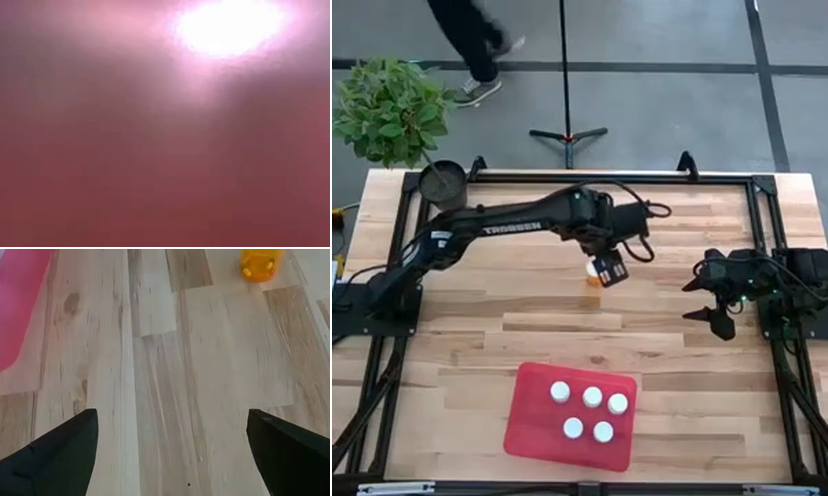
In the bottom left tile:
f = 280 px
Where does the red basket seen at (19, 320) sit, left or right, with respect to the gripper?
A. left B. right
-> A
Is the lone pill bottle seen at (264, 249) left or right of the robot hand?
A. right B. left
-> A
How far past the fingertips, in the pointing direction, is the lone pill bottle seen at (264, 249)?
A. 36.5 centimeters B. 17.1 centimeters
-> B
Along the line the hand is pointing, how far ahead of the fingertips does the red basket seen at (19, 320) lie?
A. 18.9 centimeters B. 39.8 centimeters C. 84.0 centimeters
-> A
